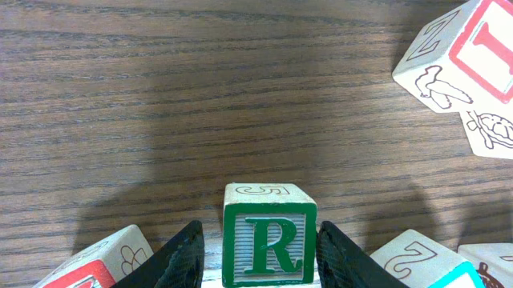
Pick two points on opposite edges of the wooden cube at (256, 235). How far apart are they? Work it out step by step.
True size ≈ 2.9 cm
Opposite edges: (223, 235), (316, 235)
Size in the image = 316 - 223 = 93 px
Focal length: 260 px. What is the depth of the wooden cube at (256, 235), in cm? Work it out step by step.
Distance = focal length × true size / size in the image = 260 × 2.9 / 93 = 8.1 cm
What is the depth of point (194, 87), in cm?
10.8
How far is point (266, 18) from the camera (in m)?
0.11
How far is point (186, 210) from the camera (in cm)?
10.9
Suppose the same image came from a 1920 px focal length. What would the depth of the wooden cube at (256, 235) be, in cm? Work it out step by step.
Distance = focal length × true size / size in the image = 1920 × 2.9 / 93 = 59.9 cm
